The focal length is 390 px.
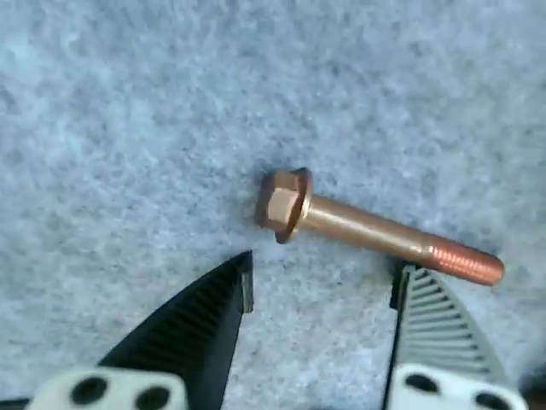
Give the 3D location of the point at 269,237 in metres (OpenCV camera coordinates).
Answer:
(0.001, 0.012, 0.130)

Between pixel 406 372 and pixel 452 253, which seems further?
pixel 452 253

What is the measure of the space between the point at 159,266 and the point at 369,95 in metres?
0.089

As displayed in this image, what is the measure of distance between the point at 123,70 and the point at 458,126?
9.8 centimetres

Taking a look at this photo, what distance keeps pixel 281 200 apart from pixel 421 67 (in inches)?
2.09

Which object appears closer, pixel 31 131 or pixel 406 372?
pixel 406 372

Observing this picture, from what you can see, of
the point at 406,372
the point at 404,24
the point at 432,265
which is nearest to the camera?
the point at 406,372

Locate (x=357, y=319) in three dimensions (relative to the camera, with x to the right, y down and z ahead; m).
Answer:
(0.034, 0.044, 0.142)

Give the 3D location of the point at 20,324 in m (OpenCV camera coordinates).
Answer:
(-0.093, 0.047, 0.147)

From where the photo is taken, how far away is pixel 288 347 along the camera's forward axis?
149mm

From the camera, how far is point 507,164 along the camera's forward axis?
0.118 meters

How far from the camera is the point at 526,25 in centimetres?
10.3

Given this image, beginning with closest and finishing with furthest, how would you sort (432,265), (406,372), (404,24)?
(406,372), (404,24), (432,265)

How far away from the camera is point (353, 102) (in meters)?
0.112

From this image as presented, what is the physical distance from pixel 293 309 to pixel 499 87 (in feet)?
0.315

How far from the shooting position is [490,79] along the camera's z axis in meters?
0.108

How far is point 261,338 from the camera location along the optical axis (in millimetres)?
147

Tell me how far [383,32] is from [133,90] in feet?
0.234

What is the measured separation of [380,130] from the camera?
0.115 metres

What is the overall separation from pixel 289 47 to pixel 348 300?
3.44 inches

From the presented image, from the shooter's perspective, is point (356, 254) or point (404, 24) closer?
point (404, 24)

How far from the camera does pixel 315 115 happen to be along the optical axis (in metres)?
0.114

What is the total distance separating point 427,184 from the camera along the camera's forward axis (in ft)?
0.397
